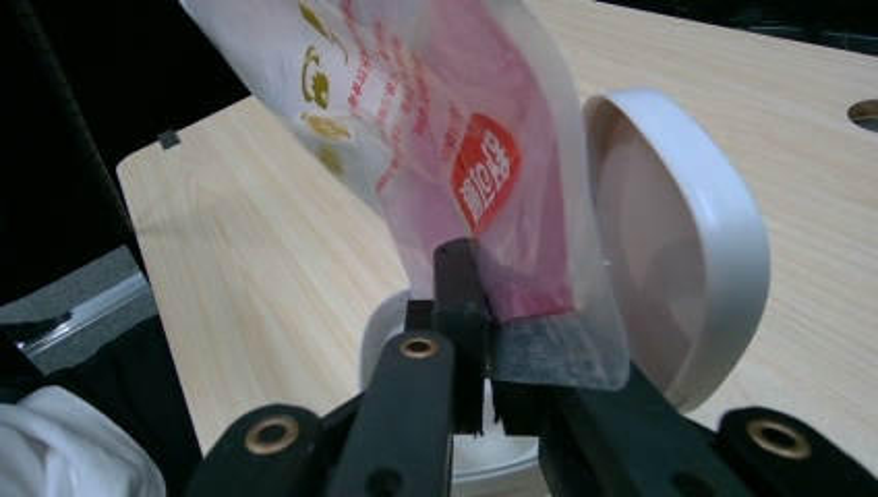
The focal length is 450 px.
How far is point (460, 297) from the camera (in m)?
0.084
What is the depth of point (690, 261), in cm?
8.9
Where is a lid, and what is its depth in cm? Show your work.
Location: (684, 239)
Edge pixels: (651, 90), (716, 385)
Span in the image = √((716 - 651)² + (385 - 90)²) = 302 px
Actual span ≈ 6.7 cm
Depth = focal length · actual span / span in the image = 450 · 6.7 / 302 = 10.0 cm
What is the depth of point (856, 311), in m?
0.244
